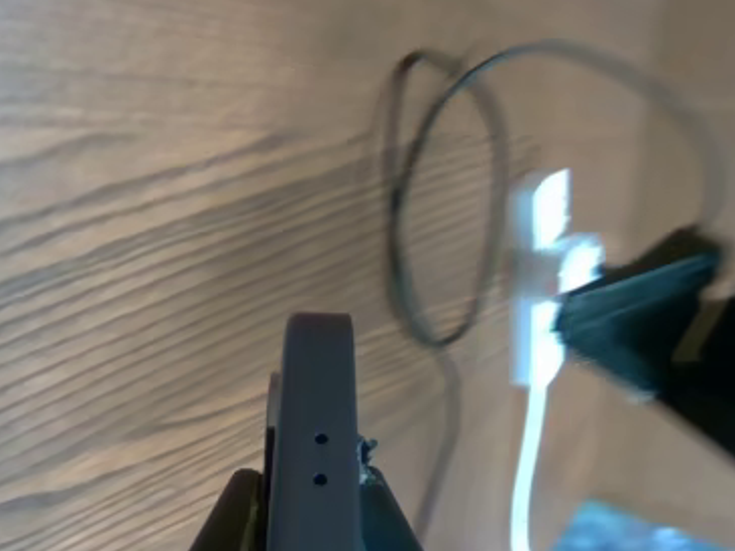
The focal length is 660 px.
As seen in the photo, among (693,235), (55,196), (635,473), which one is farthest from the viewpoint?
(635,473)

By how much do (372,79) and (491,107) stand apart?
0.16 metres

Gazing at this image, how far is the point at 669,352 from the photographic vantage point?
0.26 metres

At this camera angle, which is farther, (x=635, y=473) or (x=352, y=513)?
(x=635, y=473)

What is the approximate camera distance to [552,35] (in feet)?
1.88

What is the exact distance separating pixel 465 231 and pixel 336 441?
0.42m

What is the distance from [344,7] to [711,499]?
0.92 m

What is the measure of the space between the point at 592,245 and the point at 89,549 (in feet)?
1.52

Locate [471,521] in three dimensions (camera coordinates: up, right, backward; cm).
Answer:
(-22.3, 9.2, -60.8)

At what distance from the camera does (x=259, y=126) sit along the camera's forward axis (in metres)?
0.29

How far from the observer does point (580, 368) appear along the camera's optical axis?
33.20 inches

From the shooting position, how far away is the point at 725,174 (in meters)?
0.89

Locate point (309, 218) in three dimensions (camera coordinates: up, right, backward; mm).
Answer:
(28, -30, -329)

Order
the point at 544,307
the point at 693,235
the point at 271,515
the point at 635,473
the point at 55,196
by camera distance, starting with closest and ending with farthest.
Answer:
the point at 271,515
the point at 55,196
the point at 693,235
the point at 544,307
the point at 635,473

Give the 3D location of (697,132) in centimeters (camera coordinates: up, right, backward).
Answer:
(18.4, 41.9, -89.4)

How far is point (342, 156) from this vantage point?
34.4 centimetres

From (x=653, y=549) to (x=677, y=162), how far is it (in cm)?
56.9

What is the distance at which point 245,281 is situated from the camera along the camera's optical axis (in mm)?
296

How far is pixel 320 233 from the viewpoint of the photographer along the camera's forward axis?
0.34 m

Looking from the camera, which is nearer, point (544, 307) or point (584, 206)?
point (544, 307)

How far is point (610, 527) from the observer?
1.05m

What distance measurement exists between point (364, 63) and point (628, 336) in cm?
19.1

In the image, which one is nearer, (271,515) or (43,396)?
(271,515)
